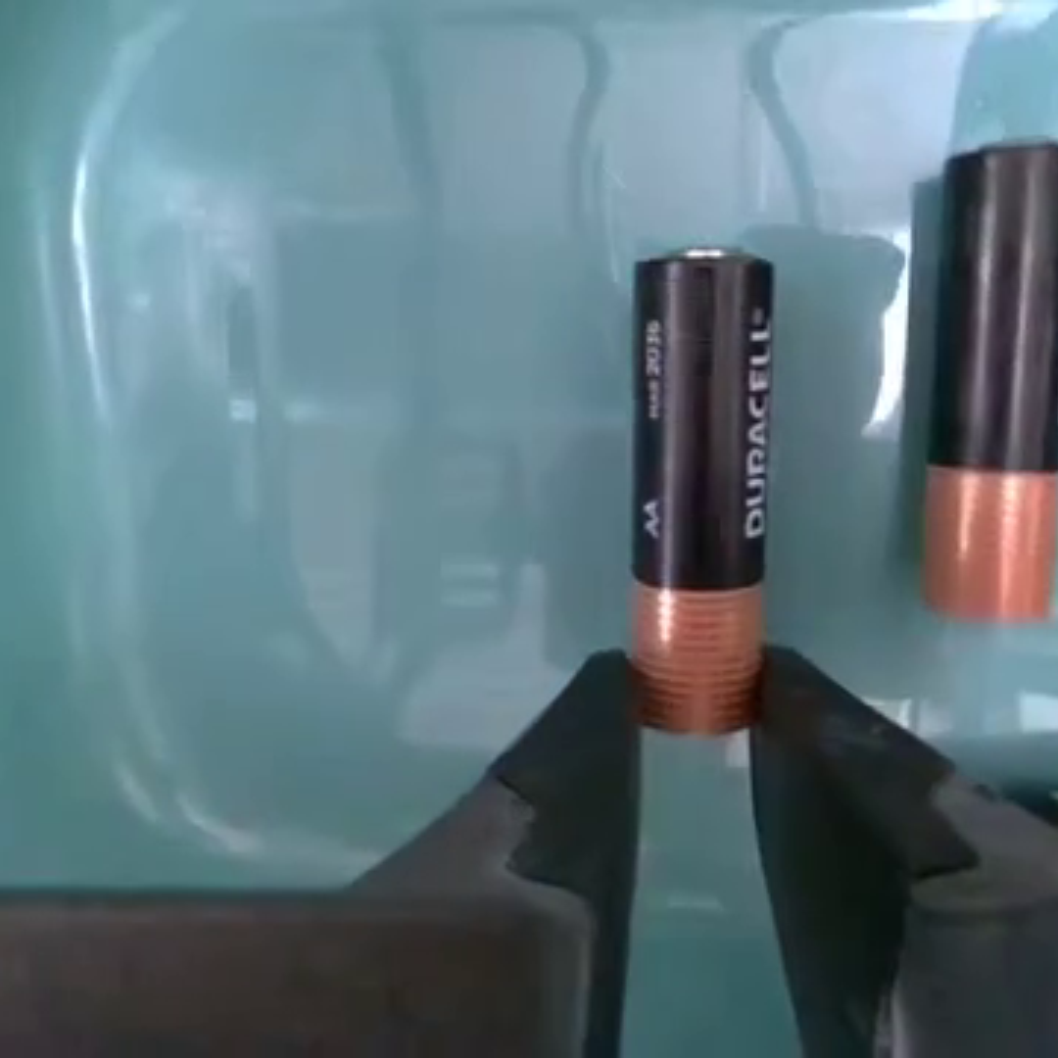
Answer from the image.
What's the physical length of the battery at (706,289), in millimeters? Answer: 46 millimeters
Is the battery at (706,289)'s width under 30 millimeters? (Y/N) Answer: Y
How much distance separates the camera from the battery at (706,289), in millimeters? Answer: 85 millimeters
